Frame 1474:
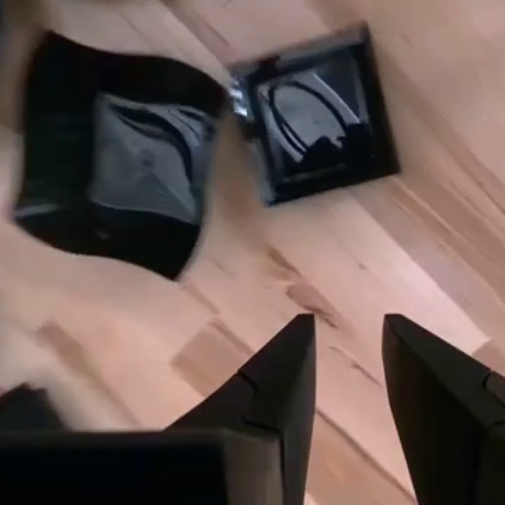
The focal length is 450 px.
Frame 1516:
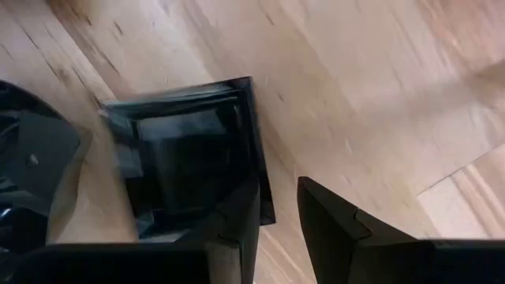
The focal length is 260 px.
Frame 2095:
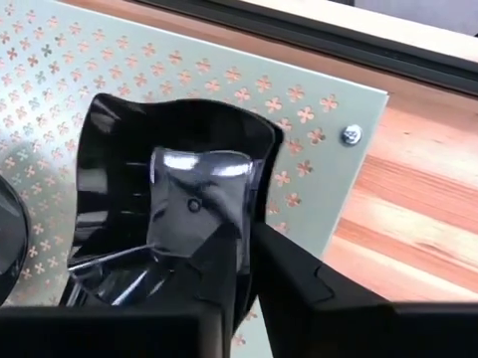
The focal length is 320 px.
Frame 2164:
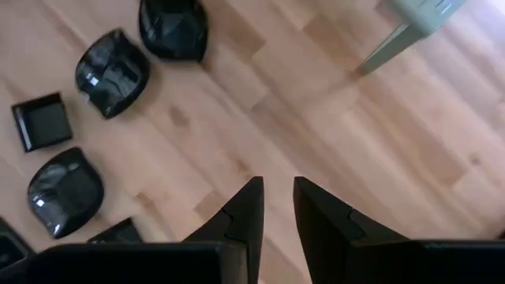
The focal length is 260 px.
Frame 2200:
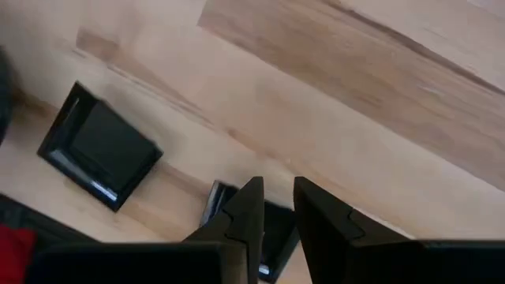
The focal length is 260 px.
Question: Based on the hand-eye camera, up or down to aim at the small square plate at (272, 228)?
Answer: down

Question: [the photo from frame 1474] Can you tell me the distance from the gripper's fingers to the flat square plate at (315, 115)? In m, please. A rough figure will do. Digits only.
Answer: 0.12

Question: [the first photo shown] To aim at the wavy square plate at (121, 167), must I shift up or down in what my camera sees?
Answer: up

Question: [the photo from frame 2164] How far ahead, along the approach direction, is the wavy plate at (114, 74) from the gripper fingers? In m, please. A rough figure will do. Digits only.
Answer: 0.21

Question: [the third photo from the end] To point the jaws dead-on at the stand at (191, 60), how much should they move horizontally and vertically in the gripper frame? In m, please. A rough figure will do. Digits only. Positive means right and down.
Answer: [-0.02, -0.06]

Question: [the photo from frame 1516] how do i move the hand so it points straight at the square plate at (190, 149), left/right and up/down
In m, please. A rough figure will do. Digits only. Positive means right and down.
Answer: [-0.04, -0.01]

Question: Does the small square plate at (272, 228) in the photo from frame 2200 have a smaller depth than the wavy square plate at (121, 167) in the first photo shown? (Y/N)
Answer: Y

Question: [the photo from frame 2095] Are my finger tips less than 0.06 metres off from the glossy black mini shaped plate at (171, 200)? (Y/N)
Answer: Y

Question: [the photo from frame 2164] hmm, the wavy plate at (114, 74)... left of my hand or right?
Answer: left

